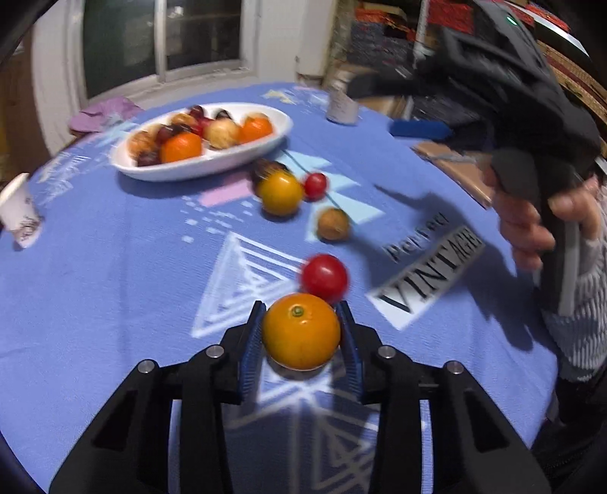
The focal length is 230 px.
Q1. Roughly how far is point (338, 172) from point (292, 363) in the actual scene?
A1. Somewhere around 22.9 cm.

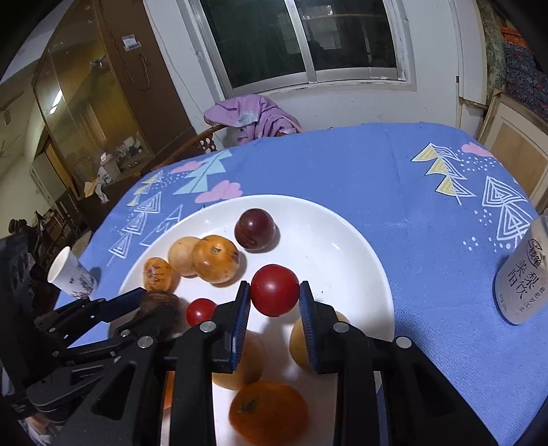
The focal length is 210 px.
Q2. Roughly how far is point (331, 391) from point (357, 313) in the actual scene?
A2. Somewhere around 5.9 cm.

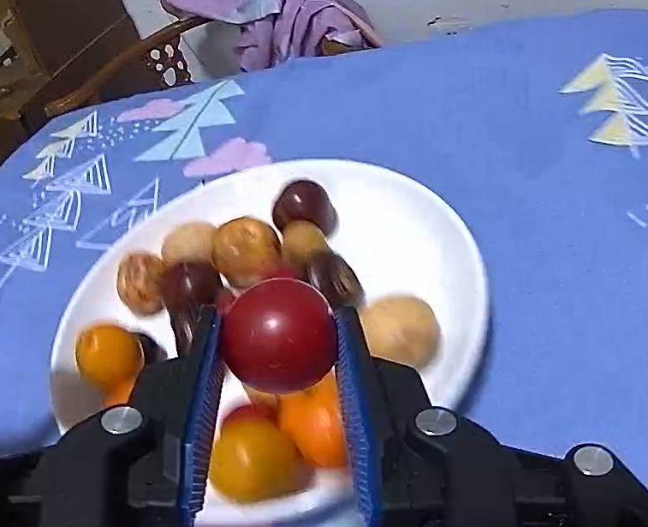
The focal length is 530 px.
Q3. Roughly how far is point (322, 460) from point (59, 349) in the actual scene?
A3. Somewhere around 18.3 cm.

